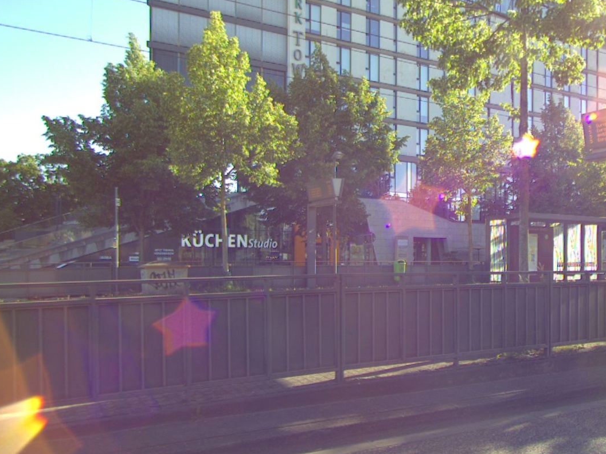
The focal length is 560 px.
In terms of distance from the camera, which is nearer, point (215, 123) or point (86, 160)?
point (215, 123)

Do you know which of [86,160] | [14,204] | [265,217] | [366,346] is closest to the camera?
[366,346]

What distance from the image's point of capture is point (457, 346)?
5776 mm

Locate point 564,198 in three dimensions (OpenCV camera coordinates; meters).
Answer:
(18.56, -1.95, 39.37)

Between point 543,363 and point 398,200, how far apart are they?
4524 cm

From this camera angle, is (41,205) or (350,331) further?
(41,205)

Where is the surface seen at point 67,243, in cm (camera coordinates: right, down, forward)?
(-1594, 108, 3913)

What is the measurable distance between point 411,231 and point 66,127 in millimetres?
33020

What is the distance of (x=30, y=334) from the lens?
4.08 m

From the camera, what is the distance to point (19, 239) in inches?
1510

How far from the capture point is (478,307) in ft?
19.7

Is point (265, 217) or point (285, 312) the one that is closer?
point (285, 312)

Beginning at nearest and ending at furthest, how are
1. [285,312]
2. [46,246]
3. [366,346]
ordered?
[285,312]
[366,346]
[46,246]

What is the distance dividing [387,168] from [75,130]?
50.8 ft

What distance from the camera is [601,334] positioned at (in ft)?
22.6

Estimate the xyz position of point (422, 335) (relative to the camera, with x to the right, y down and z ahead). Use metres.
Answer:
(1.21, 1.06, 5.64)

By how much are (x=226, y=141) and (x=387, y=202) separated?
34.9 metres

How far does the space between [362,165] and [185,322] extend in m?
25.0

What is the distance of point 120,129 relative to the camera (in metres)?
25.9

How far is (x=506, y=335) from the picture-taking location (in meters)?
6.16

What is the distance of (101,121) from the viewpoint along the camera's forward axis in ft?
89.9

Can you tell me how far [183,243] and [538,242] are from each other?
26.3 metres

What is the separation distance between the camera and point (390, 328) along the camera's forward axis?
215 inches
